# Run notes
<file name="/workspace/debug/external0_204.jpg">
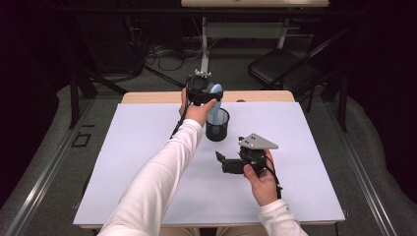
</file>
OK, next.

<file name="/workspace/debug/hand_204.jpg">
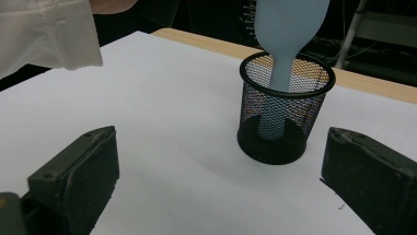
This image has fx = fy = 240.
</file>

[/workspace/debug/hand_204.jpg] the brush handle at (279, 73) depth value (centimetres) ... 23.6
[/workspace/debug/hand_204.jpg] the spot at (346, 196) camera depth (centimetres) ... 8.0
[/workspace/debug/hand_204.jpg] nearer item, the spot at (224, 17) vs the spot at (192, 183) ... spot at (192, 183)
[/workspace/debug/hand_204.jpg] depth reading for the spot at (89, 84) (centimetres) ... 40.7
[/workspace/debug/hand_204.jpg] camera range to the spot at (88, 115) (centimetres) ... 34.3
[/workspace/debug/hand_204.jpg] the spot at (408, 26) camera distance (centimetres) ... 131.0
